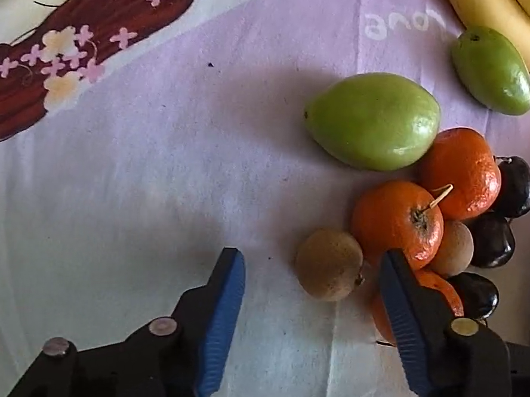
If the camera panned left, would the green fruit at [371, 120]'s distance from the centre of the view grow?
Answer: Yes.
To put the green fruit at [371, 120] at the image centre by sliding the object itself, should it move left or right?
Answer: Left.
